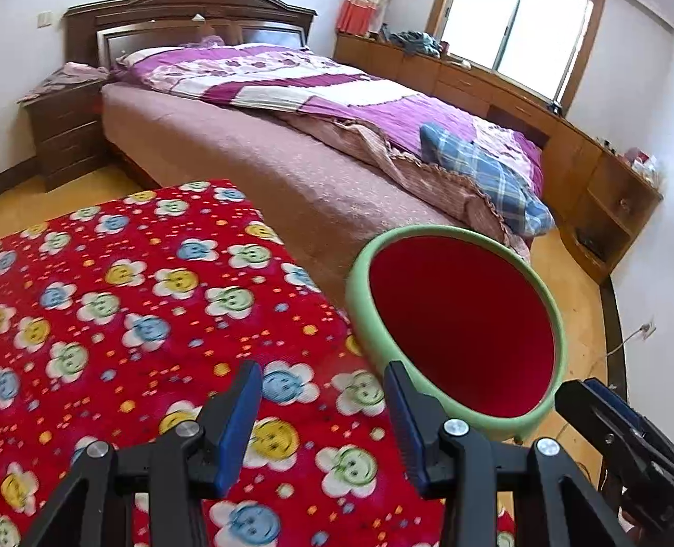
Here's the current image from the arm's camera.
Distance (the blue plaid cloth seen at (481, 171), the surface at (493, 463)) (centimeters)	67
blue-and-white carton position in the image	not visible
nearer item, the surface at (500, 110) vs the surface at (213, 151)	surface at (213, 151)
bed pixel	(331, 114)
